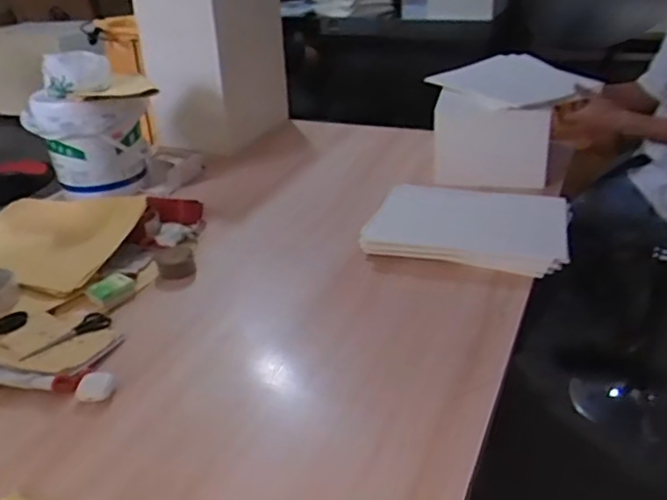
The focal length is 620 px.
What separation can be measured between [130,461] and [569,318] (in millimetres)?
1451

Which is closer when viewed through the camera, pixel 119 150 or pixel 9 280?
pixel 9 280

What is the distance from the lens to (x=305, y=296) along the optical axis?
1.171 metres

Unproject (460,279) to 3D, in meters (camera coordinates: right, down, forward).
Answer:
(0.223, 0.052, 1.085)

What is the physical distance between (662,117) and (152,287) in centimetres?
107.7

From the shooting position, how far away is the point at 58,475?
0.802 m

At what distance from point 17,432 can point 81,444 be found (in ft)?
0.308

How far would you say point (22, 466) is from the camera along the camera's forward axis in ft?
2.630

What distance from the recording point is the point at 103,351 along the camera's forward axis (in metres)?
0.976

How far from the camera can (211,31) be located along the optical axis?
1.470 m

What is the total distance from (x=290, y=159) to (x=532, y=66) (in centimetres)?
65.2

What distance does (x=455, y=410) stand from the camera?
92.5 cm

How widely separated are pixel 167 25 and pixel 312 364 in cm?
97.5

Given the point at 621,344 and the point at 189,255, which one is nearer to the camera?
the point at 189,255

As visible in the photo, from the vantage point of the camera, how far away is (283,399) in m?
0.971

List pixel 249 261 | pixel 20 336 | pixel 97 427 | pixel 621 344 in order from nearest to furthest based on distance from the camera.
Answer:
1. pixel 97 427
2. pixel 20 336
3. pixel 249 261
4. pixel 621 344

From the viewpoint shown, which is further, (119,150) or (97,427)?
(119,150)

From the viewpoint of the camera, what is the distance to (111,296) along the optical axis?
110.4 centimetres

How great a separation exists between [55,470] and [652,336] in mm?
1686

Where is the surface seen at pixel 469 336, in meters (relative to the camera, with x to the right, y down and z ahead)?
(0.224, 0.142, 1.014)

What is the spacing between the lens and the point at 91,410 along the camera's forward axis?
0.886m

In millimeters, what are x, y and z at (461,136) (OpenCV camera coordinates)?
(279, -249, 1350)

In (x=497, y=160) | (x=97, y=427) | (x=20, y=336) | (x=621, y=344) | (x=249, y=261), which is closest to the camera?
(x=97, y=427)
